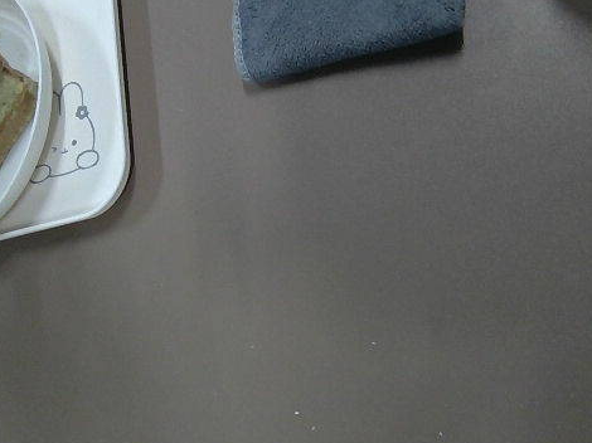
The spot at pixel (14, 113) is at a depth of 387 mm.
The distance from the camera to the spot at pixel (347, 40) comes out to 303 mm.
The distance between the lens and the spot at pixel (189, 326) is 334 mm.
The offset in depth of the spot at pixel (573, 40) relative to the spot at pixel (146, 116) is -91 mm.
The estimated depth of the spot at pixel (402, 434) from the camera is 283 mm.
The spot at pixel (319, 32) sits 310 mm from the camera.
